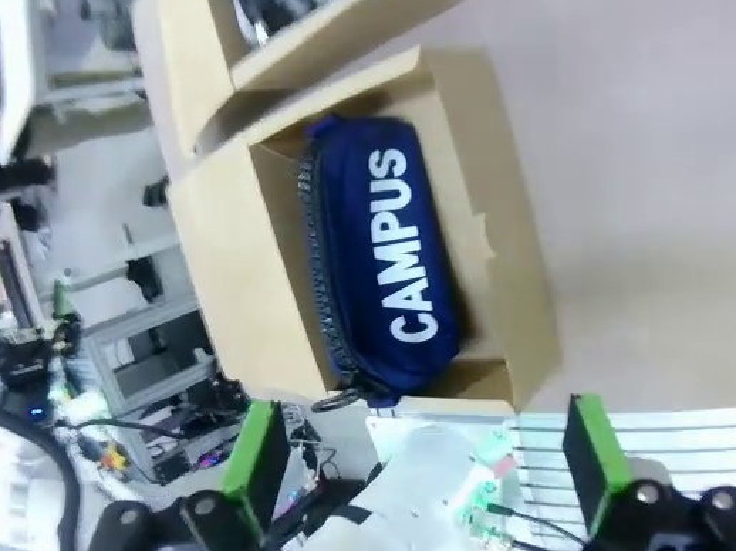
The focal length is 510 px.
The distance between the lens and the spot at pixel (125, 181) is 2507 millimeters.
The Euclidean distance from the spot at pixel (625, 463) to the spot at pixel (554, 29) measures 298 millimeters.
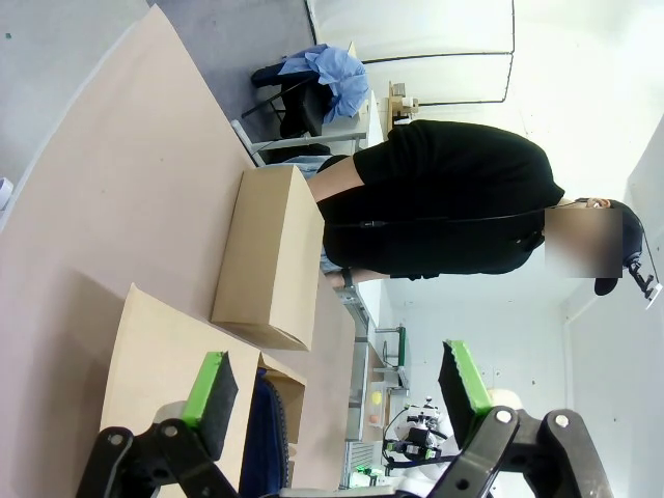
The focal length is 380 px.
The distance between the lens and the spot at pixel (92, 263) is 286 millimeters.
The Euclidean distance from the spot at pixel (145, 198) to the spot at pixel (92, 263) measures 95 millimeters.
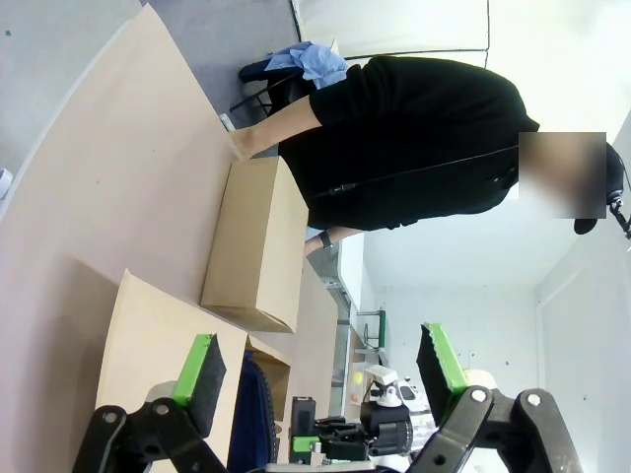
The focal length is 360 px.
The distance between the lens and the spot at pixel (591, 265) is 3025 millimeters.
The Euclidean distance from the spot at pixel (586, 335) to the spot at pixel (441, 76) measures 3622 millimeters.
